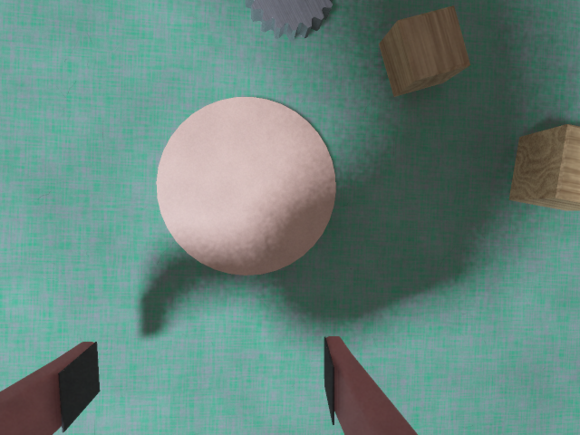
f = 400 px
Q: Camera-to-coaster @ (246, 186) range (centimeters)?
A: about 21.4 cm
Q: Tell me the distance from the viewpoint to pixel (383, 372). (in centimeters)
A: about 22.8 cm
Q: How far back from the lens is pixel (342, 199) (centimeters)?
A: about 22.4 cm
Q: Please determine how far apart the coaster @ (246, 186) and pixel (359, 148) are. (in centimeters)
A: about 6.8 cm
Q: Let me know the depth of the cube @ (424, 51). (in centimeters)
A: about 19.6 cm
